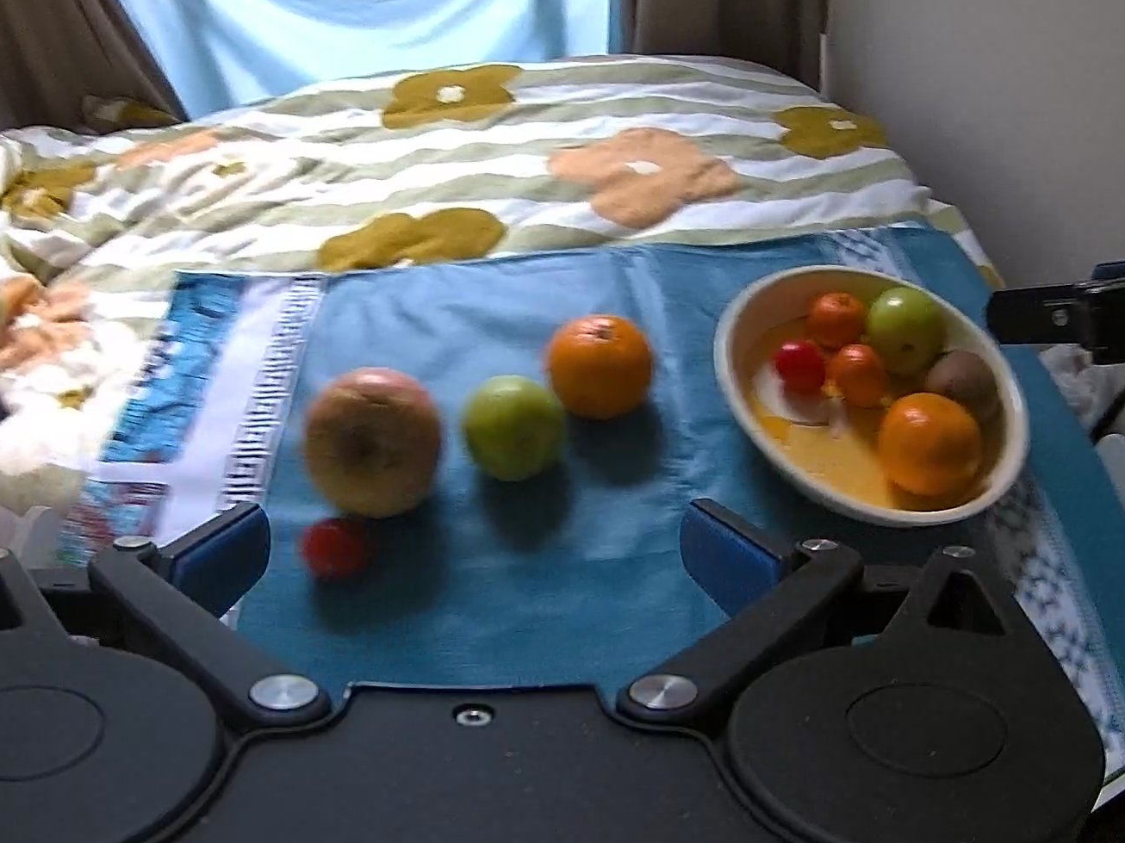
Operator: How wide does the hand have to open to take the red apple at 372,431? (Unit: centimetres) Roughly is fine.
Robot: To fit around the red apple at 372,431, the fingers should spread 6 cm.
Operator: What's farther from the viewpoint: the flowered blanket at 37,257 or the red fruit at 334,548?
Robot: Between the flowered blanket at 37,257 and the red fruit at 334,548, the object deeper in the scene is the flowered blanket.
